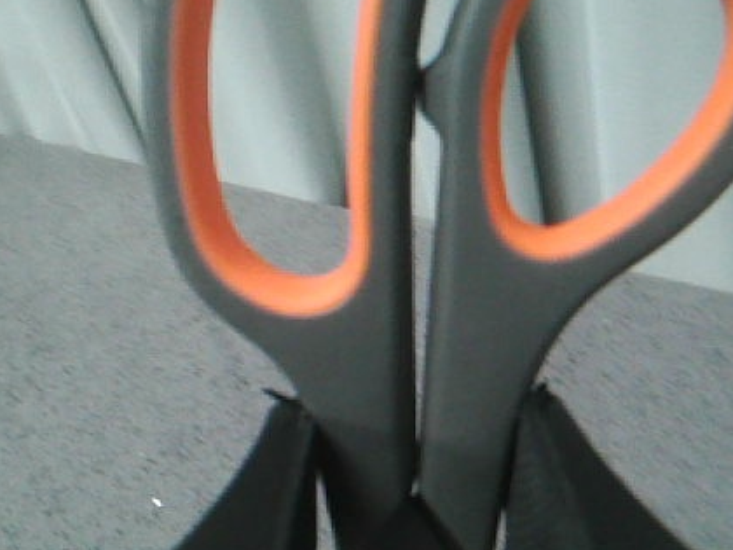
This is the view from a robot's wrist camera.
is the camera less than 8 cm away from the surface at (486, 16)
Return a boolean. False
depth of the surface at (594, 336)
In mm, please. 449 mm.
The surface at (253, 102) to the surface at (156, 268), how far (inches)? 5.1 in.
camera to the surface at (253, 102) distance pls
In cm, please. 57.0 cm.
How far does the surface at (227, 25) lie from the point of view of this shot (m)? 0.535 m.
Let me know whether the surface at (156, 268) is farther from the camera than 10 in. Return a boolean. True
